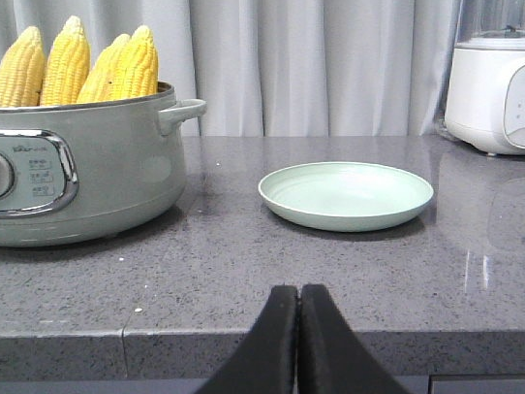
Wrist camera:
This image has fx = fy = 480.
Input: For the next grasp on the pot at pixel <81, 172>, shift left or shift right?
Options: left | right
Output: left
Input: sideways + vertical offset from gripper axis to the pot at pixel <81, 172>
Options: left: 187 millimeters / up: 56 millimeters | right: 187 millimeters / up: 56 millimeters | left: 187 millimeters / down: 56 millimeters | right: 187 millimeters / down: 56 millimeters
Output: left: 187 millimeters / down: 56 millimeters
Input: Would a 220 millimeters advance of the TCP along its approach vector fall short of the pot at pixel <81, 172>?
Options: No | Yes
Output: Yes
